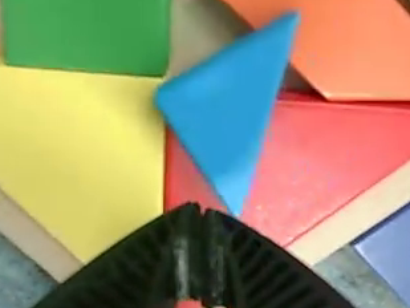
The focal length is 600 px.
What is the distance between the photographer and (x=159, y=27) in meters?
0.126

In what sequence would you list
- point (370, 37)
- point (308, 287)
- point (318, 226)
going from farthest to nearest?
point (318, 226)
point (370, 37)
point (308, 287)

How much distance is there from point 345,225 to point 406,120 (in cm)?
3.0

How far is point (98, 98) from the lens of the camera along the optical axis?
0.135 metres

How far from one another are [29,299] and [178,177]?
6.2 centimetres

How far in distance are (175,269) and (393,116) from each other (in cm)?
5.9

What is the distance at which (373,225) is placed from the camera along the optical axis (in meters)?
0.145

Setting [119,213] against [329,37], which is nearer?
[329,37]

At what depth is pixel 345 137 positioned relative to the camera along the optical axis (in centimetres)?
13.4

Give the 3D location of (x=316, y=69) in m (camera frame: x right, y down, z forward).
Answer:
(0.024, -0.018, 0.128)

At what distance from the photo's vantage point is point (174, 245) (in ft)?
0.364

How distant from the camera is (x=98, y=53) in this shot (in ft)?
0.426

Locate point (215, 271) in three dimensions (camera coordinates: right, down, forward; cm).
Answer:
(0.2, 2.2, 11.2)

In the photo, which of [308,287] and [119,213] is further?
[119,213]

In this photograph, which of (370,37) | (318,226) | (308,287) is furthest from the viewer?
(318,226)

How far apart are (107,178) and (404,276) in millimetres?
78

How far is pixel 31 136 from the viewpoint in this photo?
0.460 ft

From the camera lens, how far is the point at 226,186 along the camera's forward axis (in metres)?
0.129

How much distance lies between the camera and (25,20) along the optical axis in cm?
12.8

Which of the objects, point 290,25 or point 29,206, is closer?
point 290,25

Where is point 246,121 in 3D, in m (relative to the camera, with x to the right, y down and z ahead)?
(0.009, -0.007, 0.125)
